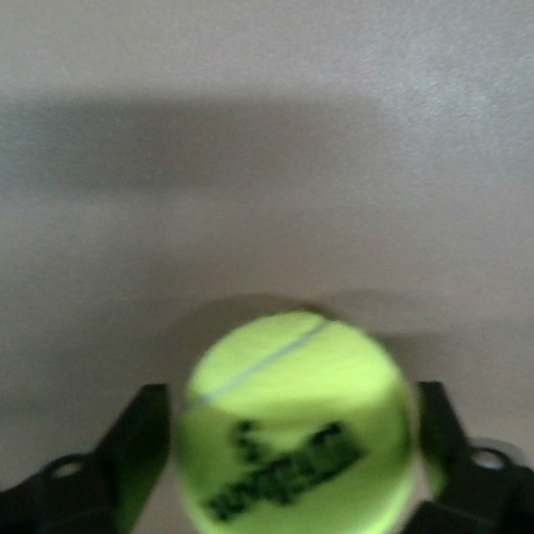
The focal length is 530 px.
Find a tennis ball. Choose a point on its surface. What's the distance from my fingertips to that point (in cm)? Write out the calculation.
Where the fingertips would meet: at (293, 402), depth ≈ 16.4 cm
Tennis ball: at (295, 433), depth ≈ 13.0 cm
Forward = object depth - fingertip depth = 13.0 - 16.4 = -3.4 cm
Right of the fingertips ≈ 0.3 cm
Down from the fingertips ≈ -0.4 cm
Straight-line distance = √(forward² + right² + down²) = √((-3.4)² + 0.3² + (-0.4)²) = 3.4 cm
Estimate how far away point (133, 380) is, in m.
0.178
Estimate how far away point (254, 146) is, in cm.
16.6
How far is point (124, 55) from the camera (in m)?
0.159
